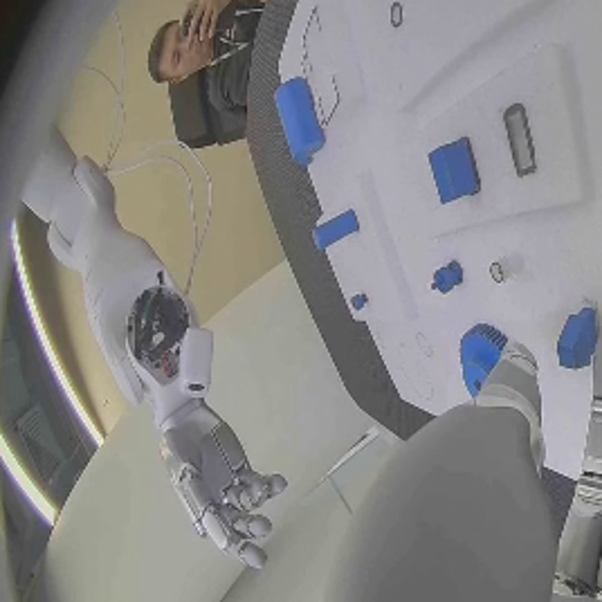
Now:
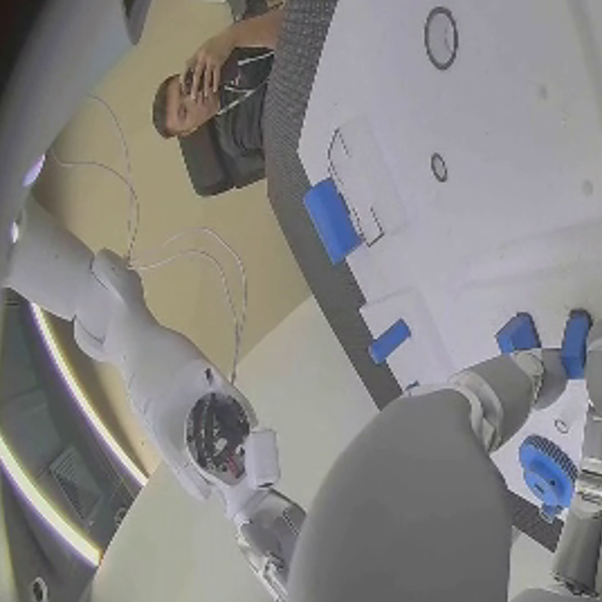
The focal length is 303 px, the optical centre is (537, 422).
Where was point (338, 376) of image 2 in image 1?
[304, 347]
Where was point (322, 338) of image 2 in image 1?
[291, 306]
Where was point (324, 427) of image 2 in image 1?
[287, 400]
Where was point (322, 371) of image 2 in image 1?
[289, 341]
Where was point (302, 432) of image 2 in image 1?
[264, 402]
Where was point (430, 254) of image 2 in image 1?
[382, 122]
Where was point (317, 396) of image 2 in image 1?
[282, 366]
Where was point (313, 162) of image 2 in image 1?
[290, 70]
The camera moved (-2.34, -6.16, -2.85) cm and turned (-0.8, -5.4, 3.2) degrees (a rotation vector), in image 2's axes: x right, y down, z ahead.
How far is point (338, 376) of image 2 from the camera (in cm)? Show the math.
Same point in image 1: (304, 347)
Lens distortion: too large to triangulate
Estimated depth ≈ 130.2 cm
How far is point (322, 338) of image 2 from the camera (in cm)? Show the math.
Same point in image 1: (291, 306)
Lens distortion: too large to triangulate
Estimated depth ≈ 120.1 cm
